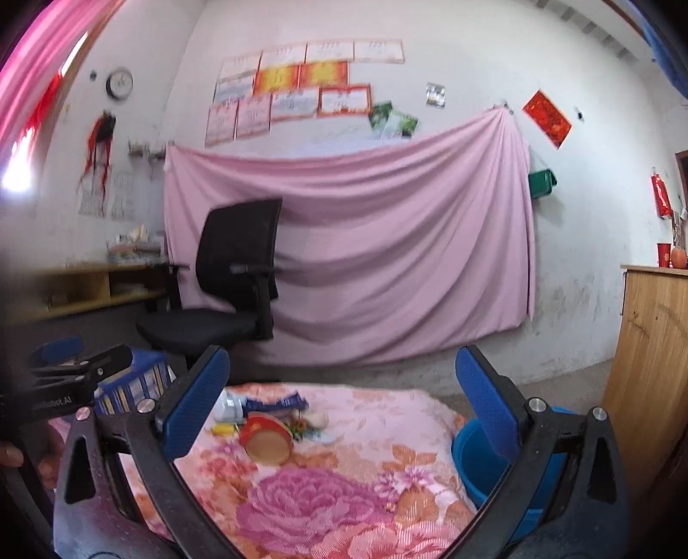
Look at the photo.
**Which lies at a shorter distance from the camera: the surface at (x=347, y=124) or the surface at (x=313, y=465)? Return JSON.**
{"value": "surface at (x=313, y=465)"}

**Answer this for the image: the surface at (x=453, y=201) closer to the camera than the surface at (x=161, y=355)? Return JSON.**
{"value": false}

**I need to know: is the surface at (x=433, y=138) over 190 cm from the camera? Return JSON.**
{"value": false}

